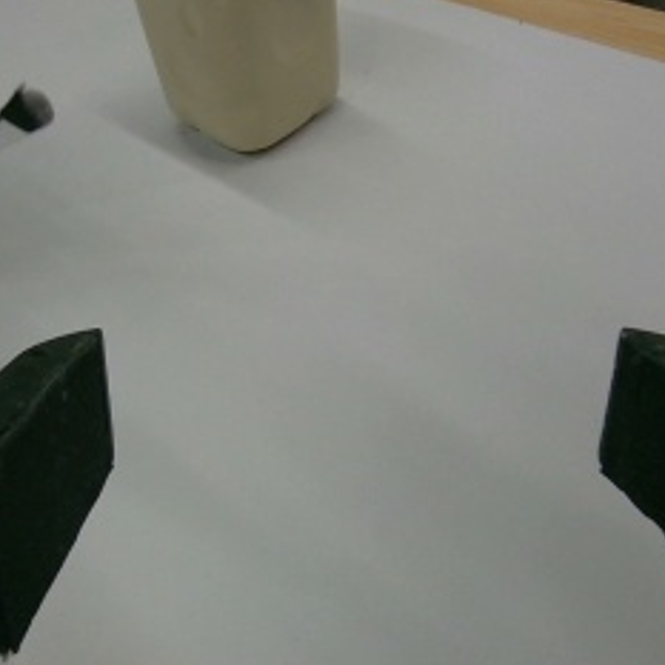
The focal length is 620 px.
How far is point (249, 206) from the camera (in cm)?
30.9
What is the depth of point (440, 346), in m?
0.246
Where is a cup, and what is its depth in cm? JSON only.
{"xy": [241, 58], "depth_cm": 28.4}
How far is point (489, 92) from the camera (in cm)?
34.7
